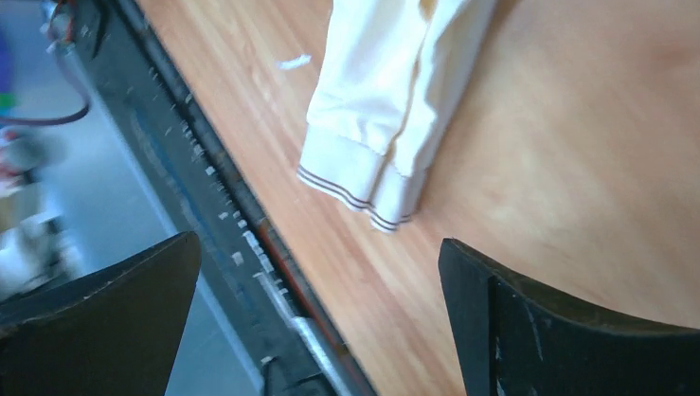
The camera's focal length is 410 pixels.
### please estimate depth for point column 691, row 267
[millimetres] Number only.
173

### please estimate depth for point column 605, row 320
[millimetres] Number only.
70

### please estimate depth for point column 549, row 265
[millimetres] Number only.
208

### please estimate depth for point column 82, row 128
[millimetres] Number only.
528

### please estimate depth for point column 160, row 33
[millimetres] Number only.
359

